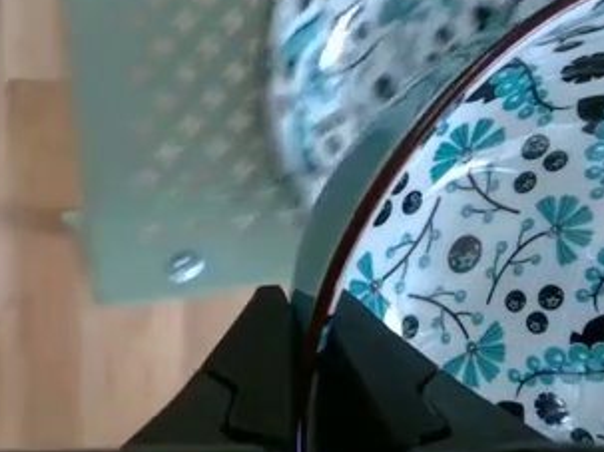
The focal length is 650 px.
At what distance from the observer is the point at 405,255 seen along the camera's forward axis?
14.3 centimetres

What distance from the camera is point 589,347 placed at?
6.15 inches

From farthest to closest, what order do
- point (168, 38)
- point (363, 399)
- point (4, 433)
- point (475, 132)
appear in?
1. point (4, 433)
2. point (168, 38)
3. point (475, 132)
4. point (363, 399)

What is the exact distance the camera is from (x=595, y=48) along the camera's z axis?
127 mm

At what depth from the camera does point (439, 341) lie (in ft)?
0.488

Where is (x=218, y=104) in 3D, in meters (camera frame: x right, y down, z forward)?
(-0.027, -0.039, 0.205)

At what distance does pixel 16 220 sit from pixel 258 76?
7.18 inches

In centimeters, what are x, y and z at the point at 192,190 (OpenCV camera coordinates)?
(-3.6, -1.2, 20.7)

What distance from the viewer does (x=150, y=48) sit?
0.194 meters

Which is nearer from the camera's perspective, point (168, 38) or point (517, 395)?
point (517, 395)

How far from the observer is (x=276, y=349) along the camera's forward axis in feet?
0.261

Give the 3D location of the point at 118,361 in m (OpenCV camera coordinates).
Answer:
(-0.104, 0.077, 0.360)

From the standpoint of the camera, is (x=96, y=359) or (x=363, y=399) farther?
(x=96, y=359)

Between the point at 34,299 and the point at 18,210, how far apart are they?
1.93 inches

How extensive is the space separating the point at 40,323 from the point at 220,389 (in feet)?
0.991

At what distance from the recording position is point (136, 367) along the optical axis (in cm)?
36.5

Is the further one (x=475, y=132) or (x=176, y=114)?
(x=176, y=114)

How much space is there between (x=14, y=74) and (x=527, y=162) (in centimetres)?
26.4

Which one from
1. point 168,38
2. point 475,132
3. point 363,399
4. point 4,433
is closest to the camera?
point 363,399

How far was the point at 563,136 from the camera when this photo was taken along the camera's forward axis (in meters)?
0.148

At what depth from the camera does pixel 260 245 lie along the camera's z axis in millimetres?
221

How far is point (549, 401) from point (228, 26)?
0.140m

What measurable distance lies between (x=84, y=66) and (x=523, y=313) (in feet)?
0.450
